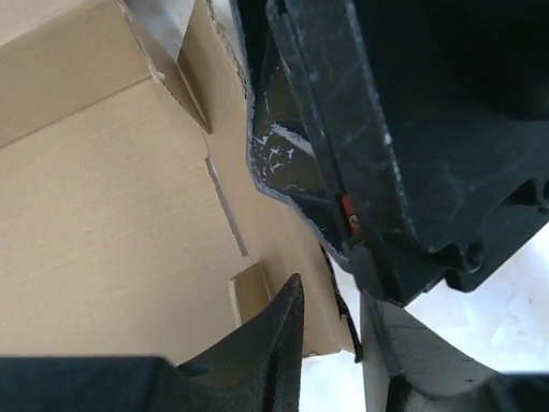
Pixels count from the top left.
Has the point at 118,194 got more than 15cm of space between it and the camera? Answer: yes
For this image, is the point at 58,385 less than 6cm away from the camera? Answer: yes
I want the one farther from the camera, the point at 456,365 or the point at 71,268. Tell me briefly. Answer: the point at 71,268
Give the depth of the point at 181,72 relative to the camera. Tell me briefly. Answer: Roughly 25.4cm from the viewpoint.
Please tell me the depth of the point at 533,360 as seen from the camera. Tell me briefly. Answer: The point at 533,360 sits about 22.9cm away.
